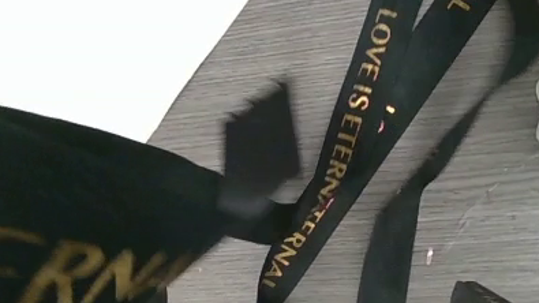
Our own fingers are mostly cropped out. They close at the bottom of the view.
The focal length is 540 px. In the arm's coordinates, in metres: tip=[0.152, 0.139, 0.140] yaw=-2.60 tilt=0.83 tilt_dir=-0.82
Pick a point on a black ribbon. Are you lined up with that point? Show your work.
Black ribbon: at (415, 58)
Spot straight below the gripper: (365, 249)
Gap right in the image ≈ 0.023 m
Gap up in the image ≈ 0.095 m
Image right, in the arm's axes = (cos(yaw), sin(yaw)) = (cos(-2.60), sin(-2.60)) = (-0.857, -0.516)
Image up, in the arm's axes = (-sin(yaw), cos(yaw)) = (0.516, -0.857)
Move = gap right · image right + gap up · image up = 0.023 · (-0.857, -0.516) + 0.095 · (0.516, -0.857) = (0.029, -0.093) m
Target = tip + move = (0.152, 0.139) + (0.029, -0.093) = (0.181, 0.046) m
Distance to move = √(0.029² + (-0.093)²) = 0.097 m
Lined up (within 0.02 m)? 0.097 ≥ 0.02, so no
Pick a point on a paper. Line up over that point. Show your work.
Paper: at (73, 12)
Spot straight below the gripper: (365, 249)
Gap right in the image ≈ -0.162 m
Gap up in the image ≈ 0.127 m
Image right, in the arm's axes = (cos(yaw), sin(yaw)) = (cos(-2.60), sin(-2.60)) = (-0.857, -0.516)
Image up, in the arm's axes = (-sin(yaw), cos(yaw)) = (0.516, -0.857)
Move = gap right · image right + gap up · image up = -0.162 · (-0.857, -0.516) + 0.127 · (0.516, -0.857) = (0.204, -0.025) m
Target = tip + move = (0.152, 0.139) + (0.204, -0.025) = (0.356, 0.114) m
Distance to move = √(0.204² + (-0.025)²) = 0.206 m
Lined up before the move (within 0.02 m)? 0.206 ≥ 0.02, so no
